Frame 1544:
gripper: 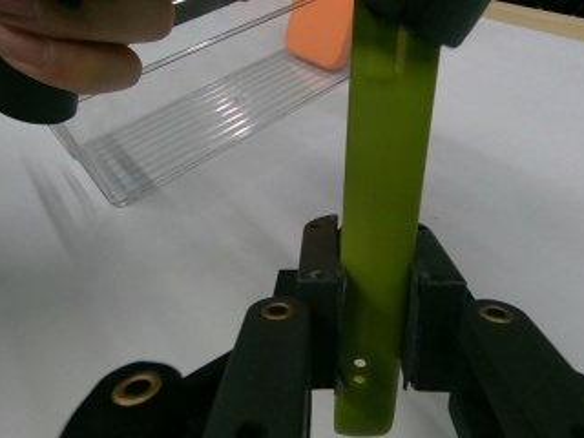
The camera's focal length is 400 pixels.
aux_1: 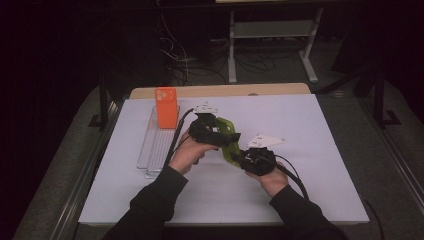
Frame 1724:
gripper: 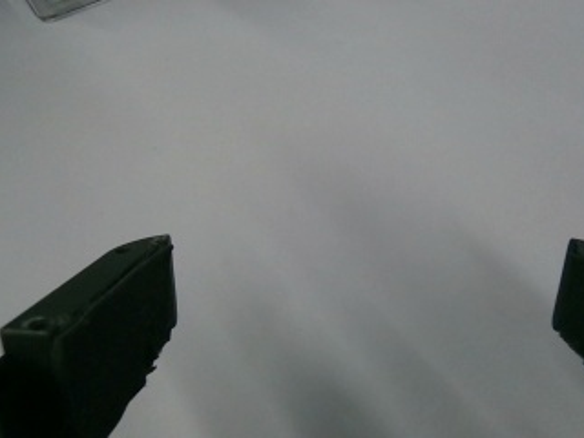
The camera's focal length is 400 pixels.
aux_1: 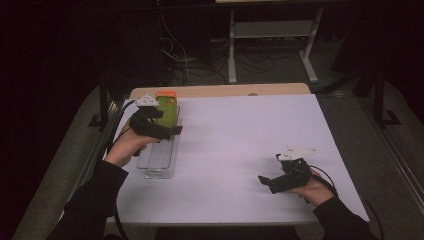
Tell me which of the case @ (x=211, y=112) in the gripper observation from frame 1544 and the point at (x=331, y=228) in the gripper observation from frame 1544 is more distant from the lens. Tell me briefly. The case @ (x=211, y=112) in the gripper observation from frame 1544.
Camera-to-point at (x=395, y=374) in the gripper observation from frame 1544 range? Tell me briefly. 3.4 inches, roughly.
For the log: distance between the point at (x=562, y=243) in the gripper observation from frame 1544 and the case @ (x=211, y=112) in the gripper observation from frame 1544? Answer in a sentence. I'd say 10.4 inches.
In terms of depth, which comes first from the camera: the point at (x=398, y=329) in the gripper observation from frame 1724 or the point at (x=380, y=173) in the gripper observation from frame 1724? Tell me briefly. The point at (x=398, y=329) in the gripper observation from frame 1724.
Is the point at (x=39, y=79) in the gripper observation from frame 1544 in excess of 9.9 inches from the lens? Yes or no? No.
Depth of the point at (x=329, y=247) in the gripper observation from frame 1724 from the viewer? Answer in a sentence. The depth is 6.3 inches.
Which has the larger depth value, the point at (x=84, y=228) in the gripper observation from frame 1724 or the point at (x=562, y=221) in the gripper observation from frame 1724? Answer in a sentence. My answer is the point at (x=84, y=228) in the gripper observation from frame 1724.
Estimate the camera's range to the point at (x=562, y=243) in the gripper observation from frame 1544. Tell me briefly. Close to 7.3 inches.
